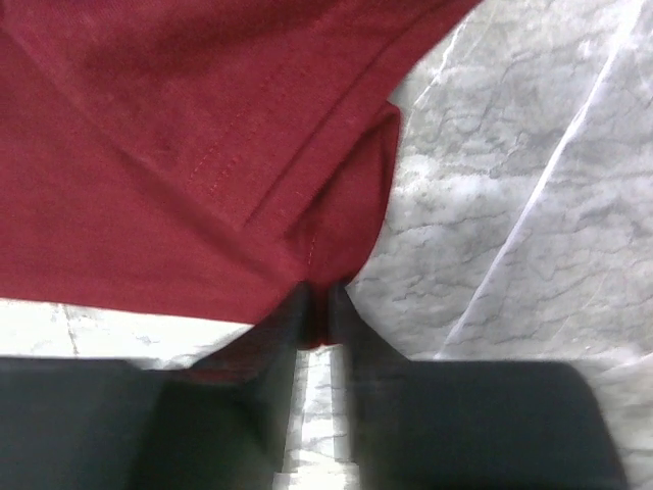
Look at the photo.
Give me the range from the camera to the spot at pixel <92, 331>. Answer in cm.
16.9 centimetres
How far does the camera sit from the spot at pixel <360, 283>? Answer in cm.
15.0 centimetres
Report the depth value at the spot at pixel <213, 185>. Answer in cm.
12.4 centimetres
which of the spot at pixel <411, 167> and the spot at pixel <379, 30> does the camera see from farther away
The spot at pixel <411, 167>
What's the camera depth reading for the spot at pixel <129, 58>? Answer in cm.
11.5 centimetres
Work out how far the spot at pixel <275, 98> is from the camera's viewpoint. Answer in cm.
11.7 centimetres
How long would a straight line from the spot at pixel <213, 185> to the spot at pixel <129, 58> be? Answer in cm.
4.3 centimetres
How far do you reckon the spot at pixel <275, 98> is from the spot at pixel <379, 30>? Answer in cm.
3.5 centimetres
